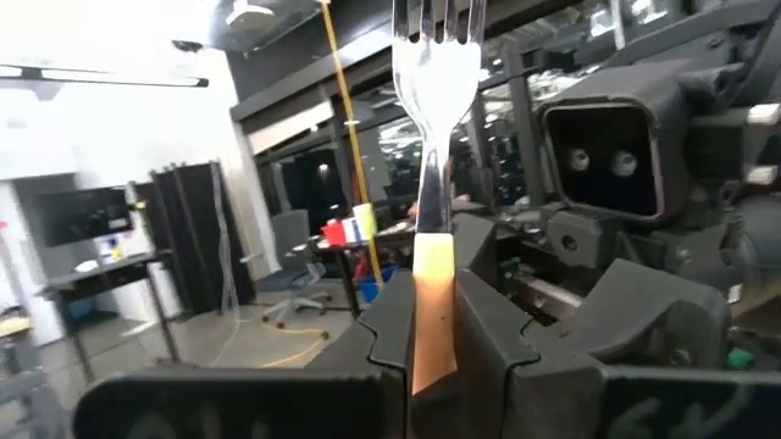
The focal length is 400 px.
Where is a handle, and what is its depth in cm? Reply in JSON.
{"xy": [435, 261], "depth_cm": 10.9}
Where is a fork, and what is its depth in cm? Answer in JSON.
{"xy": [435, 65], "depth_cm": 11.0}
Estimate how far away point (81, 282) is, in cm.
274.3
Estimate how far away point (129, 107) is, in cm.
397.6
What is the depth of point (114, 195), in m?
3.203
